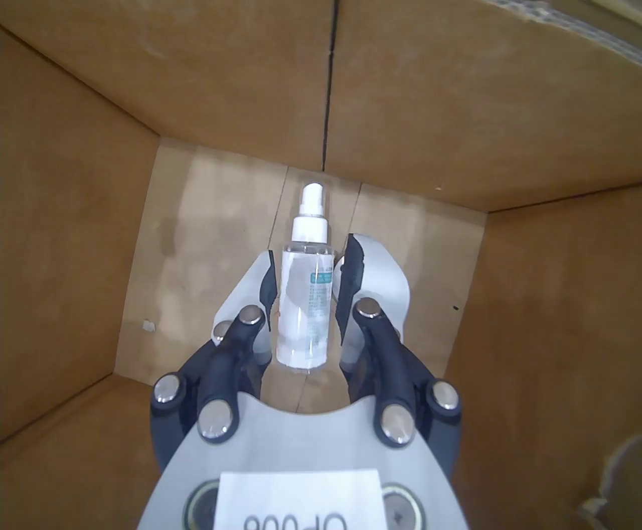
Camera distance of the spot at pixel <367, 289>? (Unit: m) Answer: 0.097
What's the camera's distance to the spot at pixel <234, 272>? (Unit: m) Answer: 0.207
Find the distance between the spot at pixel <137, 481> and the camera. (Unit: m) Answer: 0.137
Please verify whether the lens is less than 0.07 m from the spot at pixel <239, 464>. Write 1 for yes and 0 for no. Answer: 1
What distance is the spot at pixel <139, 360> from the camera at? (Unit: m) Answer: 0.211
